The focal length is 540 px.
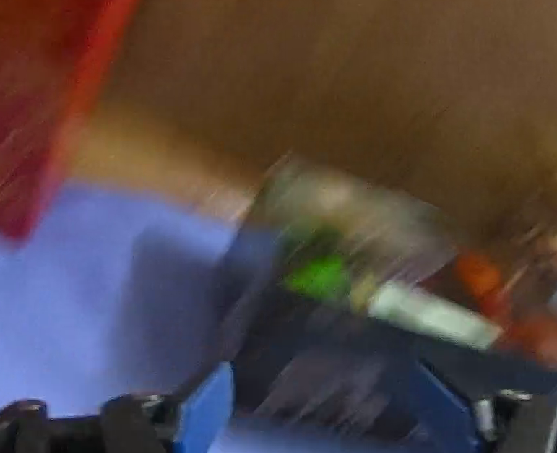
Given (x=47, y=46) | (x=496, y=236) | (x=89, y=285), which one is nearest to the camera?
(x=47, y=46)

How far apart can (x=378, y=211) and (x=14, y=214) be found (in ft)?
0.696

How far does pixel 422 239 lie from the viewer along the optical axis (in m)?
0.331

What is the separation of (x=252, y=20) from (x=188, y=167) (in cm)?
11.5

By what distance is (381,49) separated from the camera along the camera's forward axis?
0.350 m

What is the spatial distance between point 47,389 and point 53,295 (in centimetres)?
5.7

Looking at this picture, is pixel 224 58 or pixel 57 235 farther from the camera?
pixel 224 58

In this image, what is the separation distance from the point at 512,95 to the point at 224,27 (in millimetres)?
219

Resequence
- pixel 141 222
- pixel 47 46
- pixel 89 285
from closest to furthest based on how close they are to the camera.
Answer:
pixel 47 46 → pixel 89 285 → pixel 141 222

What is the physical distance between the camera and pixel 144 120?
36.9 cm

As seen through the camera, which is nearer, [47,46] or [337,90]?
[47,46]

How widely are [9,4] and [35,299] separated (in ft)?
0.445

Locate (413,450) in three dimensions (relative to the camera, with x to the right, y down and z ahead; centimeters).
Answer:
(7.1, 12.0, 26.3)

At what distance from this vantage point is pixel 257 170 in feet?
1.298

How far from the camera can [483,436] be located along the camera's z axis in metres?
0.085

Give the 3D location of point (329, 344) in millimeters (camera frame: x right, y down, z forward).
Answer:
(21, 49, 219)

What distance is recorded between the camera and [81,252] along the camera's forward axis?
0.280 m

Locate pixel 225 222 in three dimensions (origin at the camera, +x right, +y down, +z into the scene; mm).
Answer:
(-37, -3, 369)

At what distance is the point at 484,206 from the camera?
429 millimetres

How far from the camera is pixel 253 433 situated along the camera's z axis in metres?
0.233

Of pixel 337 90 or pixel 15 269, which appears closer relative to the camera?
pixel 15 269

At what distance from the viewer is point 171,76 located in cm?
35.4

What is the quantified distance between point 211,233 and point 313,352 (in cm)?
15.0
